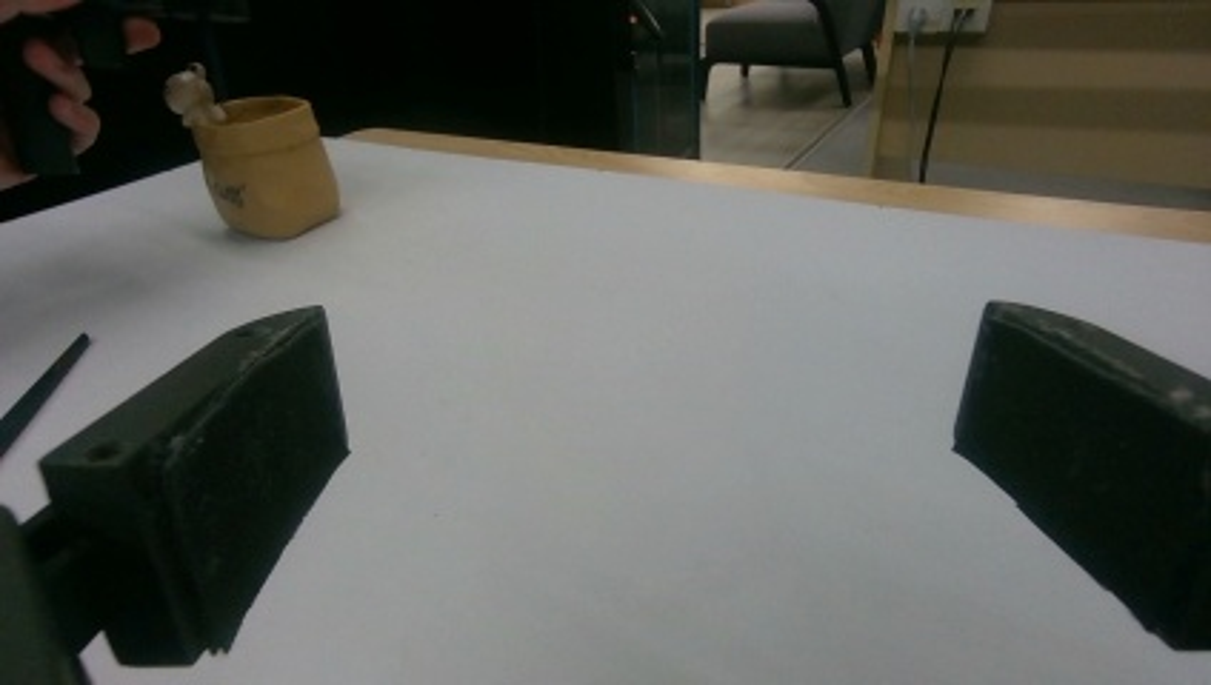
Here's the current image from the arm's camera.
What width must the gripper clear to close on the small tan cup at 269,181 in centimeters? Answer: Around 7.5 centimeters across.
